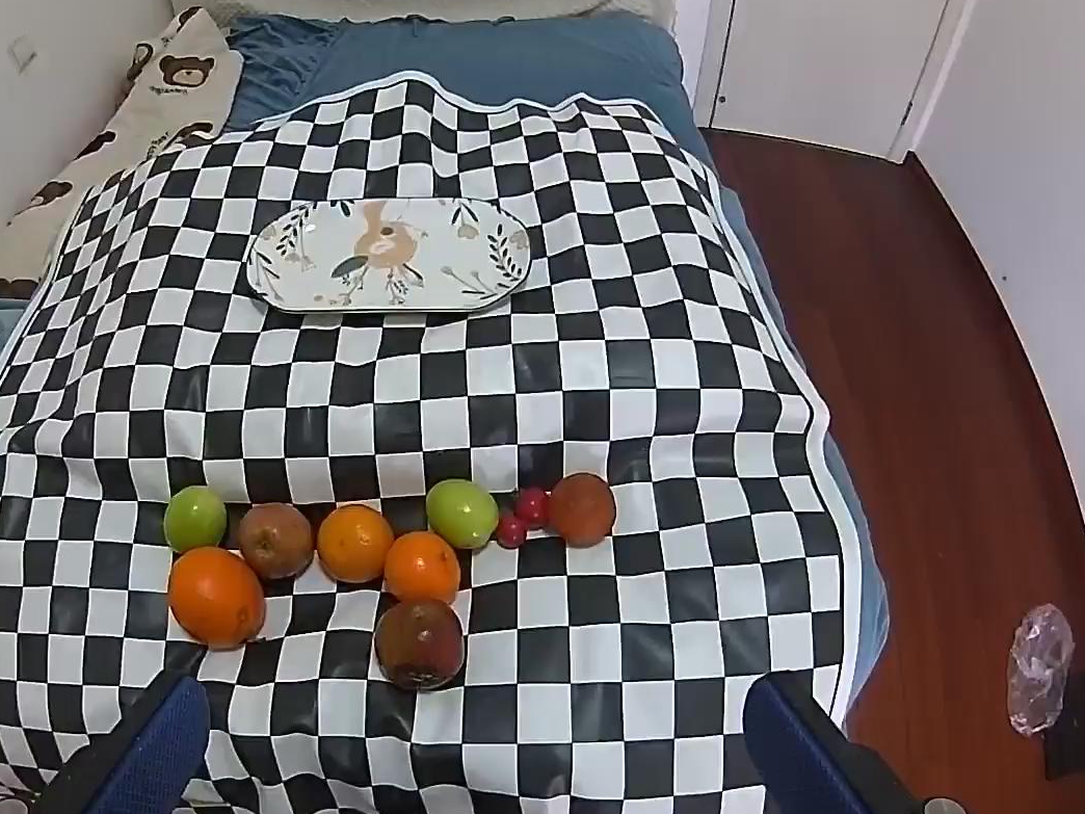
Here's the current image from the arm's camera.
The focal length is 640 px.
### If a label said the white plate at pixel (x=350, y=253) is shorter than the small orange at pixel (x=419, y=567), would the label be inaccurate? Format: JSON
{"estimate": "yes"}

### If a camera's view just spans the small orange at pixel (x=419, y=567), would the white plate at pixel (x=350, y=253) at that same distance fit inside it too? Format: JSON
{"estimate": "no"}

